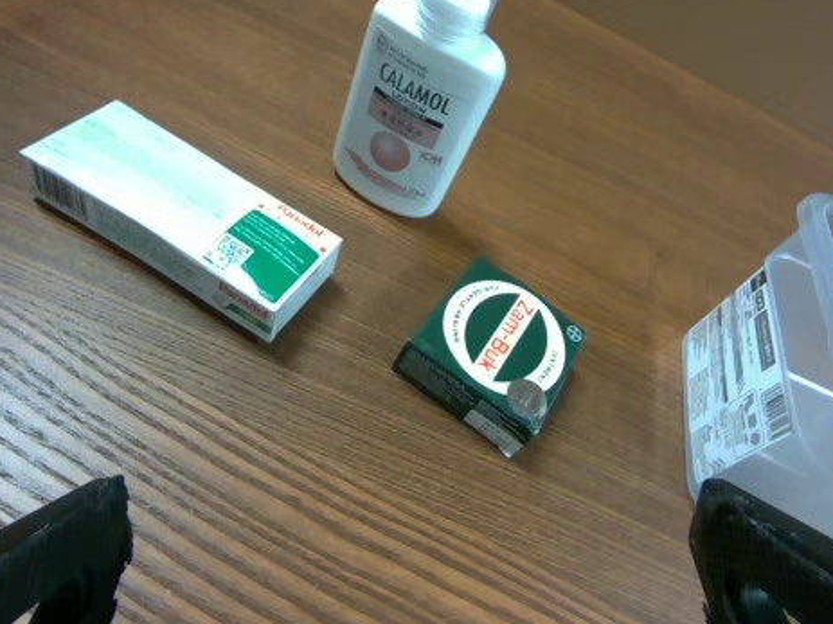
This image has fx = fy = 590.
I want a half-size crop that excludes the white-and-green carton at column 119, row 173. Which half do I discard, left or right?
left
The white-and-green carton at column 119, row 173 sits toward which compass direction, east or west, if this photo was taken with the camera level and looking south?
east
